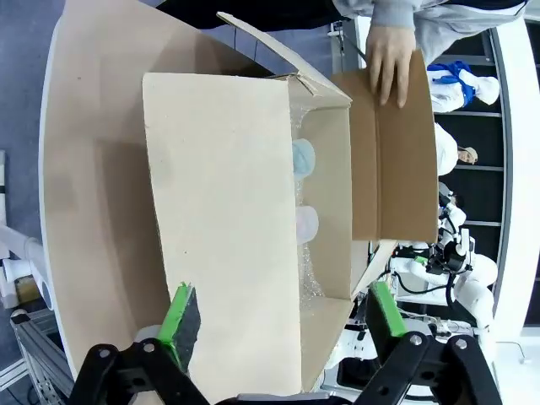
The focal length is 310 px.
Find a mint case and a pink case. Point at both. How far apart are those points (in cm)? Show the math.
Mint case: pixel (303, 157), depth ≈ 45.3 cm
Pink case: pixel (306, 223), depth ≈ 49.0 cm
Gap in the image plane ≈ 10.1 cm
Depth gap = 49.0 − 45.3 = 3.7 cm
Total distance = √(gap in the image plane² + depth gap²) = √(10.1² + 3.7²) = 10.8 cm
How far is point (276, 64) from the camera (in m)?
2.235
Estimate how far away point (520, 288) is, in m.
3.455
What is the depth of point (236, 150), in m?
0.226
